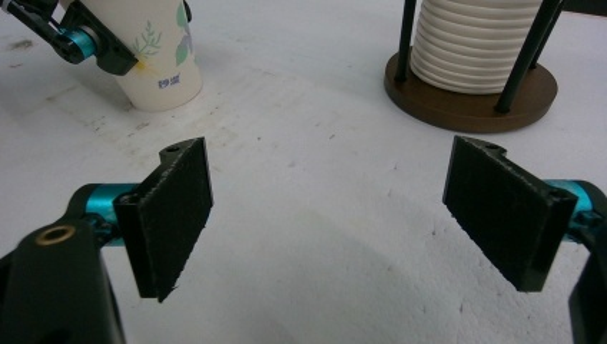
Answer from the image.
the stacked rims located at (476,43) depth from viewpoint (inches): 6.7
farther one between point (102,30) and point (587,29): point (587,29)
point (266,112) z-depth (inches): 8.3
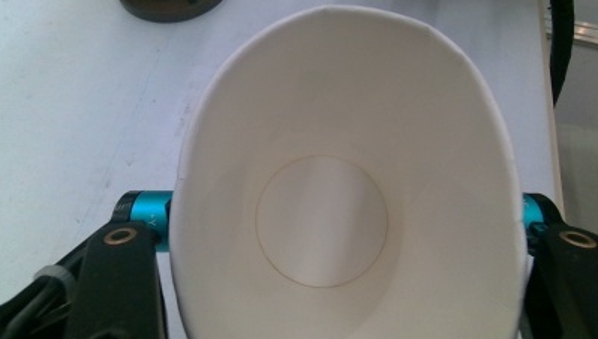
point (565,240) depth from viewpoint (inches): 2.6
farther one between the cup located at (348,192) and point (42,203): point (42,203)
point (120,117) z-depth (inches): 9.5
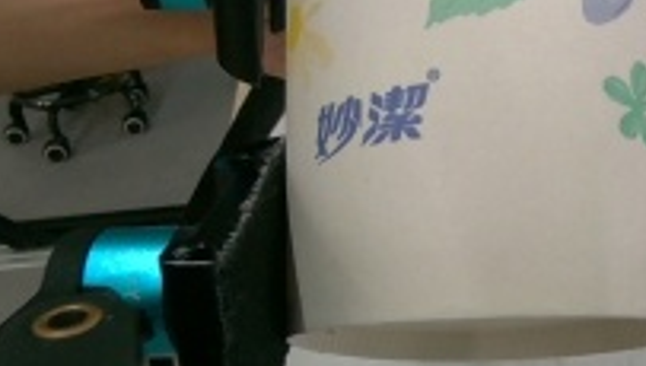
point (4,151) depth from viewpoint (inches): 79.6
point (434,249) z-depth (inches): 2.9
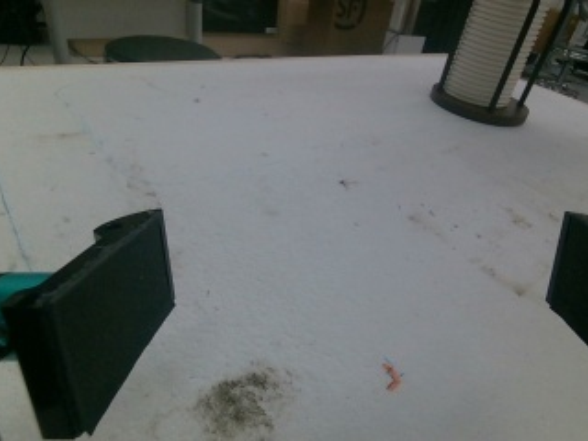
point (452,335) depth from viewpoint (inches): 6.4
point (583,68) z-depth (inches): 142.8
